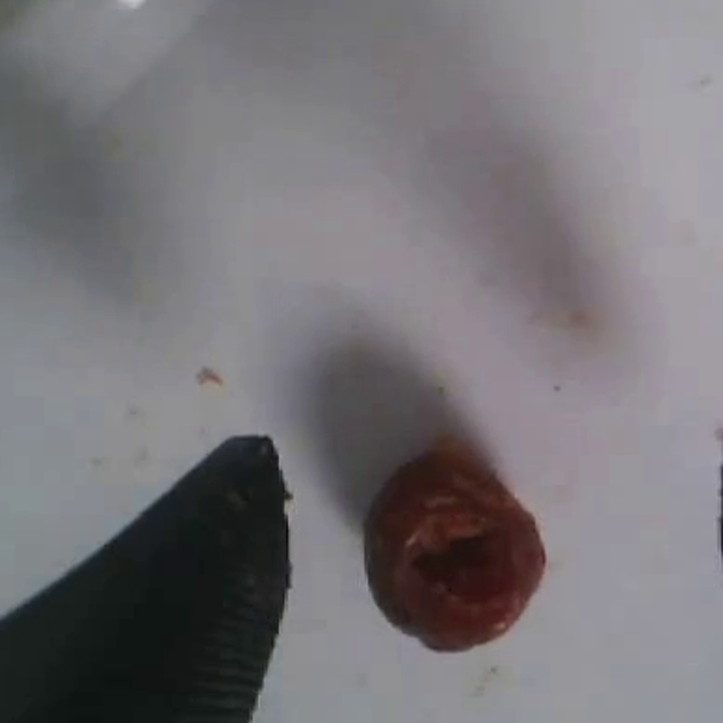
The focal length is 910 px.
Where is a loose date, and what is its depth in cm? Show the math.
Position in the image: (454, 554)
Edges: (388, 480), (510, 629)
Span in the image = √((510 - 388)² + (629 - 480)²) = 193 px
True span ≈ 2.7 cm
Depth = focal length · true span / span in the image = 910 · 2.7 / 193 = 12.7 cm
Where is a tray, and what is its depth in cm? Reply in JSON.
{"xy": [677, 90], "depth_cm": 14.0}
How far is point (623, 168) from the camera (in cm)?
14.1
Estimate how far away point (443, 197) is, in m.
0.143
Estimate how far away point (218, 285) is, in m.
0.147
